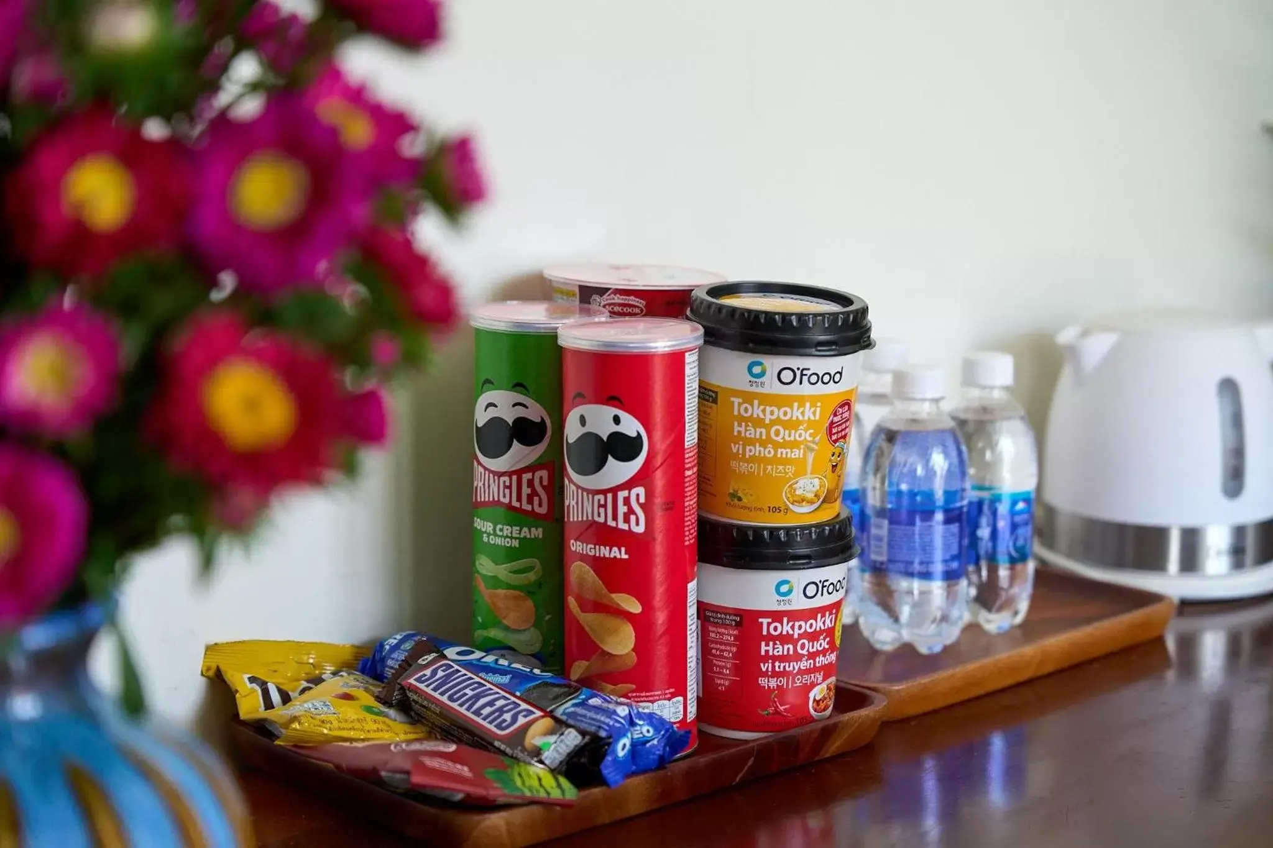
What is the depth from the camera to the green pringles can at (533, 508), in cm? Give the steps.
Edges: (543, 301), (498, 654)
Real size across the line of sight ≈ 23.1 cm
Apparent size = sqrt((543 - 498)^2 + (654 - 301)^2) = 356 px
Focal length ≈ 1350 px
Depth = focal length * real size / apparent size = 1350 * 23.1 / 356 = 87.6 cm
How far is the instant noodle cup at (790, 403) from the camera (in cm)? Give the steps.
Edges: (780, 281), (780, 526)
Real size across the line of sight ≈ 15.5 cm
Apparent size = 526 - 281 = 245 px
Depth = focal length * real size / apparent size = 1350 * 15.5 / 245 = 85.4 cm
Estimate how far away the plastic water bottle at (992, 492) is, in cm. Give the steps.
Edges: (984, 350), (1011, 629)
Real size across the line of sight ≈ 24.5 cm
Apparent size = sqrt((1011 - 984)^2 + (629 - 350)^2) = 280 px
Depth = focal length * real size / apparent size = 1350 * 24.5 / 280 = 118.1 cm
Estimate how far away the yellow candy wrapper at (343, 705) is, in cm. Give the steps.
Edges: (256, 721), (403, 713)
Real size across the line of sight ≈ 8.8 cm
Apparent size = sqrt((403 - 256)^2 + (721 - 713)^2) = 147 px
Depth = focal length * real size / apparent size = 1350 * 8.8 / 147 = 80.8 cm
